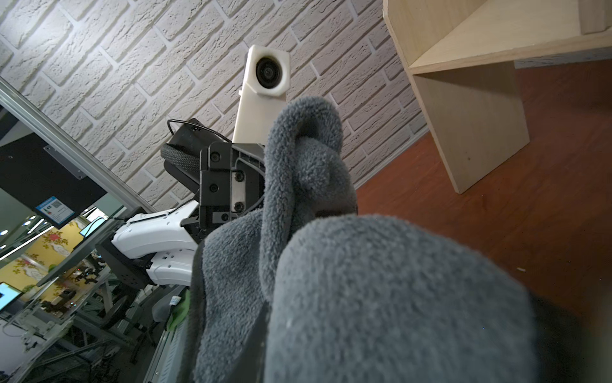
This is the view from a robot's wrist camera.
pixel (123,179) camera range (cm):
63.7
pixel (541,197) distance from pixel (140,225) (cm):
61.4
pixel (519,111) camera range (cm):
36.7
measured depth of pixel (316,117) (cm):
9.2
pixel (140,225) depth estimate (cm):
33.6
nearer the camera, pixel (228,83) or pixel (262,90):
pixel (262,90)
